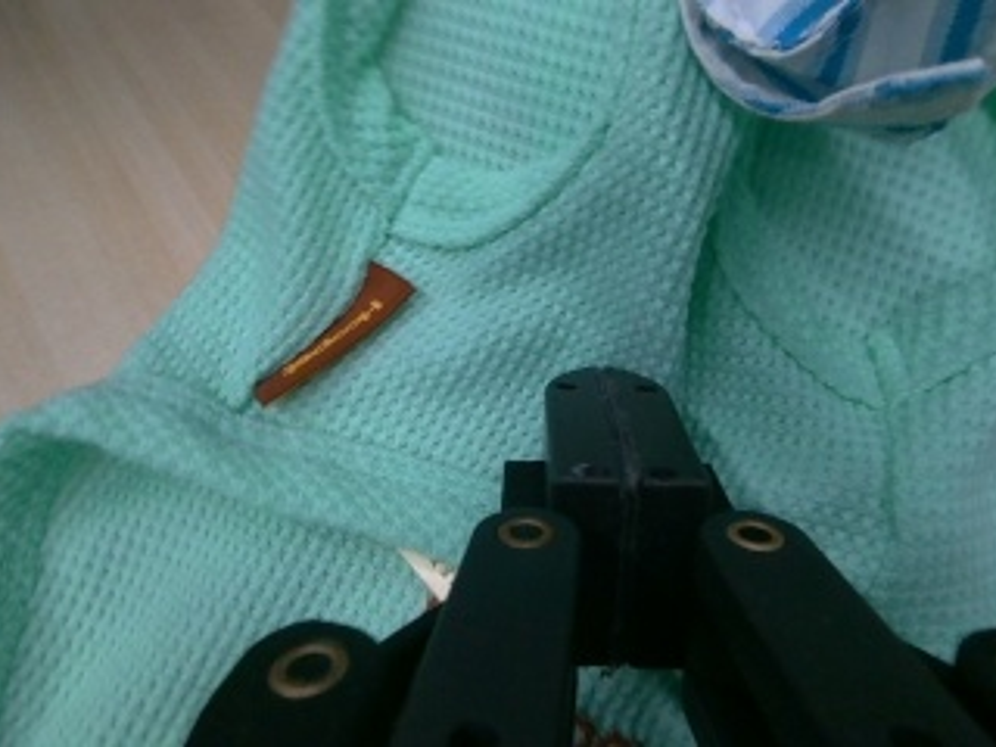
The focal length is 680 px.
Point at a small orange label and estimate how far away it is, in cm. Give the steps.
Location: (337, 334)
Opposite edges: (268, 403), (398, 274)
Size in the image = √((398 − 268)² + (403 − 274)²) = 183 px
True size ≈ 3.5 cm
Depth = focal length × true size / size in the image = 680 × 3.5 / 183 = 13.0 cm
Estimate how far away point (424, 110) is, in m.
0.143
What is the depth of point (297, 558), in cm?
10.8
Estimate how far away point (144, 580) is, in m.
0.115
